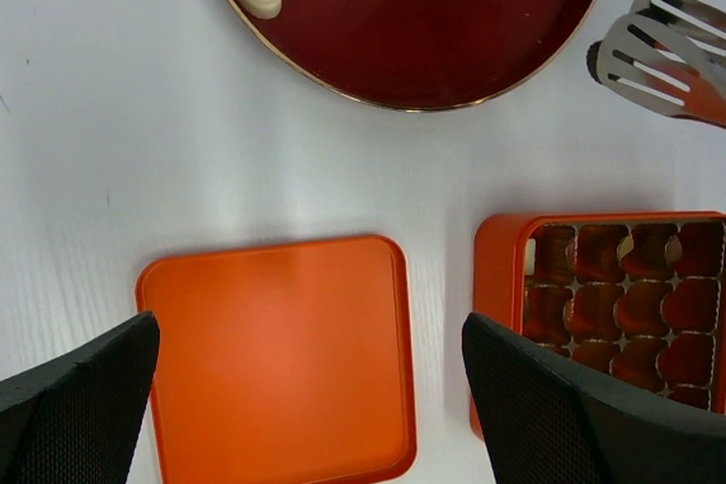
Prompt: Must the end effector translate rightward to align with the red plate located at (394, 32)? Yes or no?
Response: yes

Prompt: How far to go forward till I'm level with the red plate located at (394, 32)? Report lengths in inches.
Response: 10.2

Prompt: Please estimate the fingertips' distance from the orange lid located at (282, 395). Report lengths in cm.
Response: 22.3

